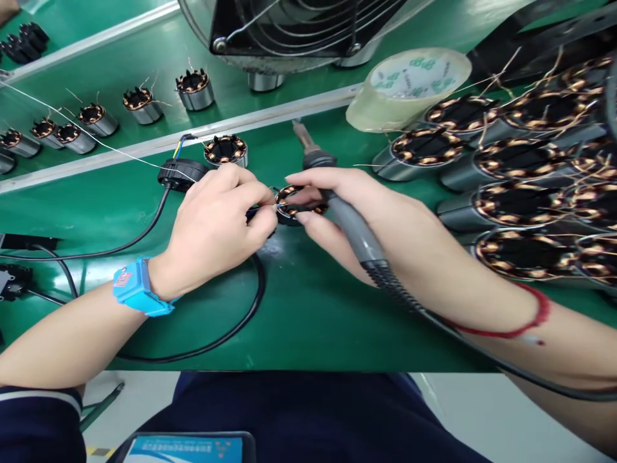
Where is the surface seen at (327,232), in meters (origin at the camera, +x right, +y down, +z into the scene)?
(0.012, 0.000, 0.172)

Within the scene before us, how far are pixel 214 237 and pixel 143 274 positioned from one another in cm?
7.0

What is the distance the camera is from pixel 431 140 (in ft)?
0.91

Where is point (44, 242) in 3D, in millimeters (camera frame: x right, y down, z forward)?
(-389, 28, 170)

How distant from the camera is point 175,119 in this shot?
28.4 cm

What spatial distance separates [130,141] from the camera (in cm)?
26.7

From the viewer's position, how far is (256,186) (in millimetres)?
150

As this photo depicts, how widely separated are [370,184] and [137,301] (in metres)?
0.18

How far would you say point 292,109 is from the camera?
0.31m

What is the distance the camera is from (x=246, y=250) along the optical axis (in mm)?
147

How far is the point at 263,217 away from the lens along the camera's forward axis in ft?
0.54

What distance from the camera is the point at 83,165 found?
0.22m

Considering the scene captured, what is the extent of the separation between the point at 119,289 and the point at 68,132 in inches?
15.41

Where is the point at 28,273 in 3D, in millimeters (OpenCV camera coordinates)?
(-394, 91, 150)

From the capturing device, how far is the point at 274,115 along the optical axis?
0.30m
